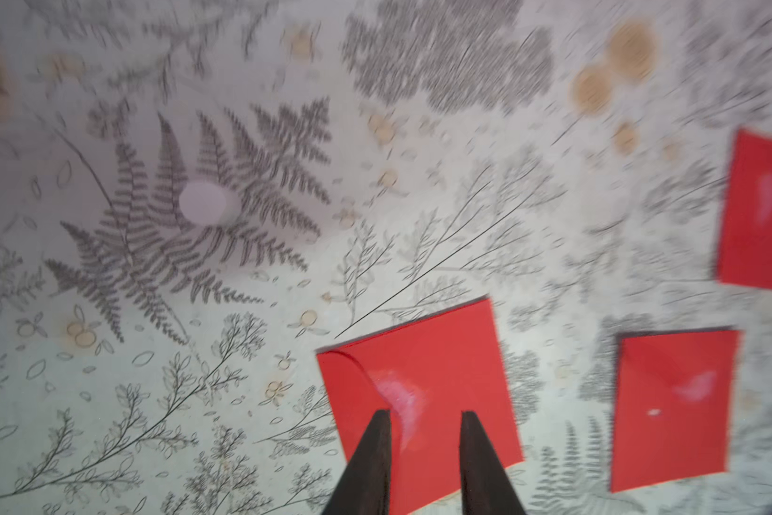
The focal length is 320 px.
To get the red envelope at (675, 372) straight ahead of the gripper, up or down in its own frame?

down

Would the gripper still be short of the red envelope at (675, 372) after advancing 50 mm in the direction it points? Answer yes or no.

yes

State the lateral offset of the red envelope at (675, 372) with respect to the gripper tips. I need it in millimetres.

right 174 mm

